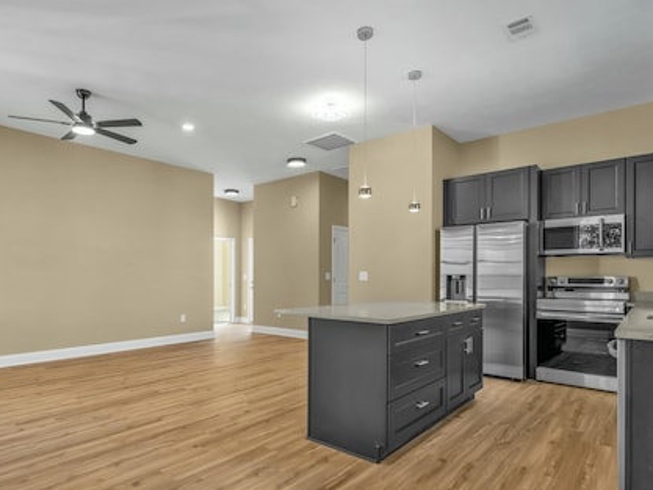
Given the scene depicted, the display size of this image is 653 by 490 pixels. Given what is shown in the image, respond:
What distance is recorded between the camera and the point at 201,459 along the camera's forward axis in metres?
2.50

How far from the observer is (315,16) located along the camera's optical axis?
10.4 ft

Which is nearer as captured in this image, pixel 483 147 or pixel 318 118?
pixel 318 118

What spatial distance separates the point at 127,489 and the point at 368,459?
1440 mm

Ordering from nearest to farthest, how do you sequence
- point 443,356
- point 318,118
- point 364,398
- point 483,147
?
point 364,398 → point 443,356 → point 318,118 → point 483,147

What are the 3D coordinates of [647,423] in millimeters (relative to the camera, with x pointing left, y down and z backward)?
(-1440, 819, -2006)

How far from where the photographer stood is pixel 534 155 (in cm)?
565

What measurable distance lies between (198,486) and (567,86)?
15.9 ft

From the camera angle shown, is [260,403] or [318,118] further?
[318,118]

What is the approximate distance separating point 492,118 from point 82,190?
556 cm

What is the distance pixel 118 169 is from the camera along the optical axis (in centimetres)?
622

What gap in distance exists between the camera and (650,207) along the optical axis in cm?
458

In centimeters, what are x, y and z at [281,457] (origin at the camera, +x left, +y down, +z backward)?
(30, 137, -257)

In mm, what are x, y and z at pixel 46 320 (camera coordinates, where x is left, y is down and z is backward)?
(3834, 1026, -5238)

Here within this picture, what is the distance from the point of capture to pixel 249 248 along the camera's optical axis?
10154 millimetres

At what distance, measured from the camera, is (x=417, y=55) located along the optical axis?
3803mm

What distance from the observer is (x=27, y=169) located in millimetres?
5207

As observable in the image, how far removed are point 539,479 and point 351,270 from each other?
3.78 meters

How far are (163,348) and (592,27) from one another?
6.37 metres

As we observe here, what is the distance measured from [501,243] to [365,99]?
2.20 meters

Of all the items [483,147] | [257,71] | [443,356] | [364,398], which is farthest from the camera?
[483,147]

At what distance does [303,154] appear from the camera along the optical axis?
6610 mm

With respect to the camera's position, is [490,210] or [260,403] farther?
[490,210]
